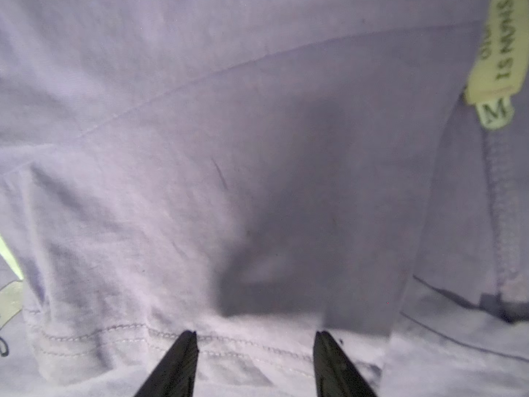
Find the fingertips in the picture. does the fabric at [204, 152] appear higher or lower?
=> higher
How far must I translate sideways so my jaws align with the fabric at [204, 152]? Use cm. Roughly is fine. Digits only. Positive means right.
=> -2
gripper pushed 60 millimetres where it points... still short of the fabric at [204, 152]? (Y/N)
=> N
